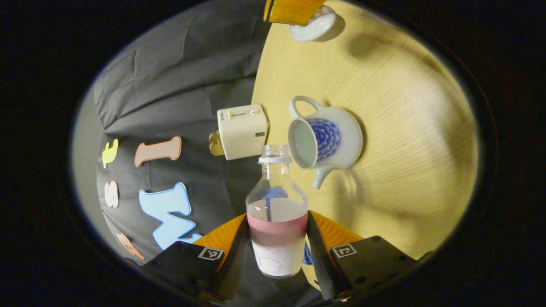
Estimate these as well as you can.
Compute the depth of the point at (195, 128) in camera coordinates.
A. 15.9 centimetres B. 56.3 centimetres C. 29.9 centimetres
B

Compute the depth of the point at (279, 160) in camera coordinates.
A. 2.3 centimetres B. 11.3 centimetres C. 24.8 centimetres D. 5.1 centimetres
B

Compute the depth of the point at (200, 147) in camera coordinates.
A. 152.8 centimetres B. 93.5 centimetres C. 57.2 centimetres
C

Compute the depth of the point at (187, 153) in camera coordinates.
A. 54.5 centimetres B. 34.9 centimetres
A

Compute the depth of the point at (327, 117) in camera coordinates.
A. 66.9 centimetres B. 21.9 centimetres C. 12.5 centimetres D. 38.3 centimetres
C

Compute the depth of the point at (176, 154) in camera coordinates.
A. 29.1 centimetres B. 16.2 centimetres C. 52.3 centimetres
C

